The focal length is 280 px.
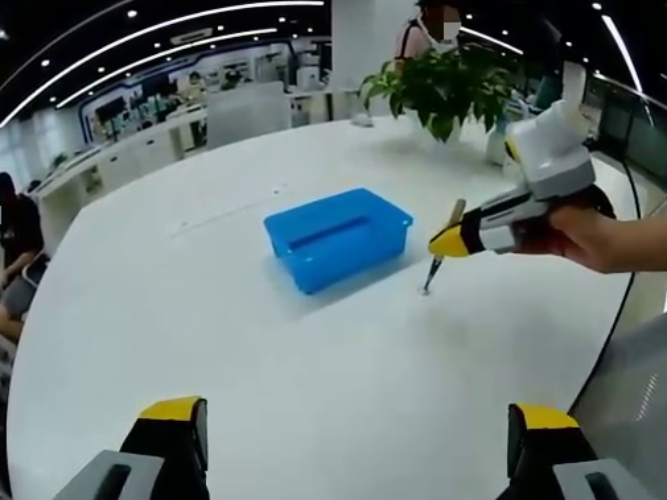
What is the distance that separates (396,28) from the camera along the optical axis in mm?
1952

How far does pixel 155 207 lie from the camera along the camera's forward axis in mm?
590

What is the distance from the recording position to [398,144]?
79.5 cm

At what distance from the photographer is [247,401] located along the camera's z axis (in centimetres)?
22.9

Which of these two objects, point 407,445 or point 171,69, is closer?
point 407,445

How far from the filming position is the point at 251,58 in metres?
4.63

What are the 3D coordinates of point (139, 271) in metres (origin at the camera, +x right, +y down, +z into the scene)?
(-0.339, 0.031, 0.399)

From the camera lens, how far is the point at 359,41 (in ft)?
7.59

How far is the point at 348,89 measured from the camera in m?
2.52

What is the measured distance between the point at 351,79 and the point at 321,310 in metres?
3.03

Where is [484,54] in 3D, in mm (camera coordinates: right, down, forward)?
(354, -496, 491)

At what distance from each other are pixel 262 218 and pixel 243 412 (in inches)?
13.37

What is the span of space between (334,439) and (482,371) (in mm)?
158

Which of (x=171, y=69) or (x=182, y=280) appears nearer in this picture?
(x=182, y=280)

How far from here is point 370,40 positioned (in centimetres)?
220.4

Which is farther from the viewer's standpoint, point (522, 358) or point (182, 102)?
point (182, 102)

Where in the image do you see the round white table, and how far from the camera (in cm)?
[254, 348], 27.7 cm

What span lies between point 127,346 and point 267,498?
0.26 m

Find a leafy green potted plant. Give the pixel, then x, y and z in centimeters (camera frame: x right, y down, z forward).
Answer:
(444, 85), at (23.9, -37.8, 51.4)
